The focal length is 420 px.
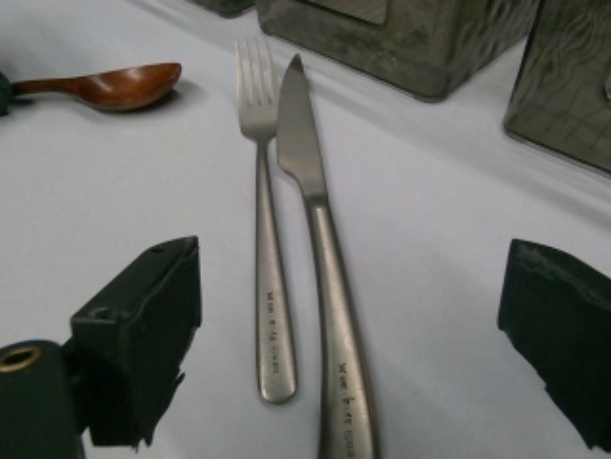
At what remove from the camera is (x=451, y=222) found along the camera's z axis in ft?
0.55

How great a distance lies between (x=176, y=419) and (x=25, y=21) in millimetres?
366

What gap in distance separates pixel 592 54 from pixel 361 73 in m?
0.12

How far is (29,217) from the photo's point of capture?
19.4cm

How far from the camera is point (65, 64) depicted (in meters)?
0.29

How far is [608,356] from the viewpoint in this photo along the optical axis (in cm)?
6.4

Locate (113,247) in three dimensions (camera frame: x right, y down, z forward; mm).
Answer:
(-82, 8, 177)

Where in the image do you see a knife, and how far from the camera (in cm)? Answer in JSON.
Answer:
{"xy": [321, 259], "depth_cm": 15.9}

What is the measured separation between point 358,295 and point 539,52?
0.404ft

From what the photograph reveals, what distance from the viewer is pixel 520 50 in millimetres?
246

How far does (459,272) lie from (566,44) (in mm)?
97

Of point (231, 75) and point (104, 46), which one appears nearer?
point (231, 75)

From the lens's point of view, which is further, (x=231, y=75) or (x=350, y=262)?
(x=231, y=75)

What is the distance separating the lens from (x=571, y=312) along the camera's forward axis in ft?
0.24

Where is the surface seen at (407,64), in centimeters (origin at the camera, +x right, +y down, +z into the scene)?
(5.3, -8.6, 21.4)

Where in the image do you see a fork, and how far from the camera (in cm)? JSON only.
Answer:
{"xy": [264, 220], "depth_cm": 17.6}

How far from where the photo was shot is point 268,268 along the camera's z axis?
0.16 metres

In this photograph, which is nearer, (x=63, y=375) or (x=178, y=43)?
(x=63, y=375)

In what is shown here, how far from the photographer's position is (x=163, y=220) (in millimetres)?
184
